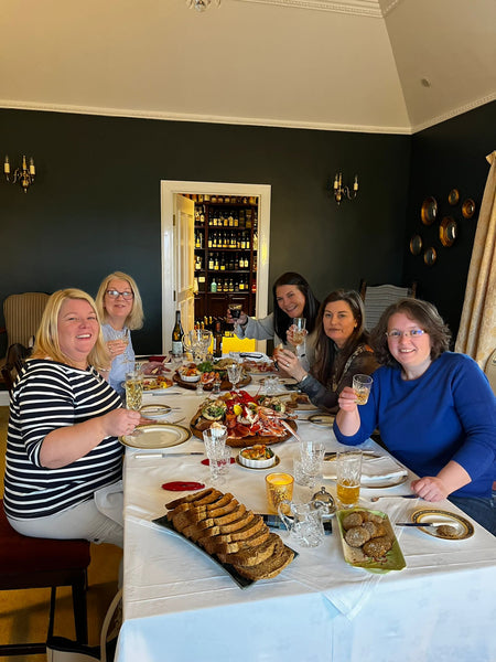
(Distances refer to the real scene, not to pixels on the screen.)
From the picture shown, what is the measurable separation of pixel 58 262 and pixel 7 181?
908 mm

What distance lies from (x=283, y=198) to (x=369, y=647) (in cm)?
467

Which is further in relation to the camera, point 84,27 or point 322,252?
point 322,252

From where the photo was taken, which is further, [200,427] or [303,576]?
[200,427]

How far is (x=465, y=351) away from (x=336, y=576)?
3490 mm

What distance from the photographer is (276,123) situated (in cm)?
504

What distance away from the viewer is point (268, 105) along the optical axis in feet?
15.8

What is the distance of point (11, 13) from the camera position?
3744 mm

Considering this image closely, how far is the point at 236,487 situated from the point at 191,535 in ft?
1.12

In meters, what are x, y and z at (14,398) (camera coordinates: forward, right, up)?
(1.55, -0.76, -0.22)

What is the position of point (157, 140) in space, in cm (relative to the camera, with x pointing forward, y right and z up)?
(488, -94, 196)

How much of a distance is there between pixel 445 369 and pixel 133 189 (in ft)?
13.4

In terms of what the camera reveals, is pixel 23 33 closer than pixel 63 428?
No

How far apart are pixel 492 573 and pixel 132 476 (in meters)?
1.04

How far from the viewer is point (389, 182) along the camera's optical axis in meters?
5.34

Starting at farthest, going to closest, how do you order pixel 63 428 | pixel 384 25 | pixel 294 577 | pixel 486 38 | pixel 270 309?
pixel 270 309, pixel 384 25, pixel 486 38, pixel 63 428, pixel 294 577

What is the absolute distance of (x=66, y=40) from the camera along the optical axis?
402cm

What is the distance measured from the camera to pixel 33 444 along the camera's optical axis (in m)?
1.44

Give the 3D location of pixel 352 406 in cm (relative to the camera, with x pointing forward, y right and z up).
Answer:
(171, 38, -27)

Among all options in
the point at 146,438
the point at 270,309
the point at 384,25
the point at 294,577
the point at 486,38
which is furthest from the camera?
the point at 270,309

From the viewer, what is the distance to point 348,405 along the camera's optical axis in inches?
67.1

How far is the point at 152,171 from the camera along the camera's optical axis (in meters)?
4.92

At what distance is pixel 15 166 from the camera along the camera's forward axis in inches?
185
